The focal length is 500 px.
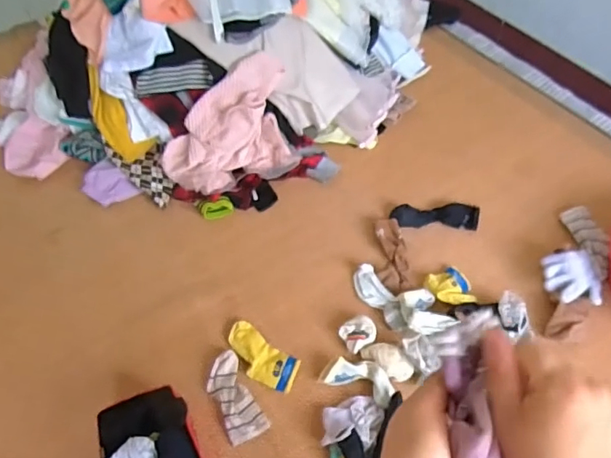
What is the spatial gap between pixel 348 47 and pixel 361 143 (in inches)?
9.59

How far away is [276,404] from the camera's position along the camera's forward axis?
86.4 cm

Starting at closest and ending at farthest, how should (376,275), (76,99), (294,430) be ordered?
(294,430)
(376,275)
(76,99)

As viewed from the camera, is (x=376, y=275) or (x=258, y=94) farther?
(x=258, y=94)

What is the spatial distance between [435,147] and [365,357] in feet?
1.736

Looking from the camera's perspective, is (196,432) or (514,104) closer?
(196,432)

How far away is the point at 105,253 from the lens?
3.379 ft

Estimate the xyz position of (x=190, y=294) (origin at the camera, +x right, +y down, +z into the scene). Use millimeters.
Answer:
(-228, 129, 988)

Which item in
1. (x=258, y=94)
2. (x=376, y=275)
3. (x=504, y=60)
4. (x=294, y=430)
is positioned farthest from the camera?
(x=504, y=60)

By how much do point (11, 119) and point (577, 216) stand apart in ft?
4.278

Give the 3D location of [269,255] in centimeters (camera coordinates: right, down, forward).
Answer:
(-7.5, 5.5, 103.9)

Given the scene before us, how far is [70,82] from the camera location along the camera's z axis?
117.0cm

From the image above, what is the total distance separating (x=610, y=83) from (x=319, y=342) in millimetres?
1456

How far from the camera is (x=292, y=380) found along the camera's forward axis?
0.885 m

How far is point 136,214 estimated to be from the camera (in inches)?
42.62

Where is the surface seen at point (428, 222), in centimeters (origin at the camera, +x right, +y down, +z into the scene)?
(25.2, -1.4, 102.9)

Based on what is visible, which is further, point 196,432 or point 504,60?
point 504,60

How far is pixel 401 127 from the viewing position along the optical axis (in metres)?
1.179

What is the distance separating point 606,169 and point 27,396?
4.063ft

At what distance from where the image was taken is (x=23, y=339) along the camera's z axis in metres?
0.955

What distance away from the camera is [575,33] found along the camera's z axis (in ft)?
5.618

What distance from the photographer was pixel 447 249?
3.279 feet

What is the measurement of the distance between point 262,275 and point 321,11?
24.93 inches
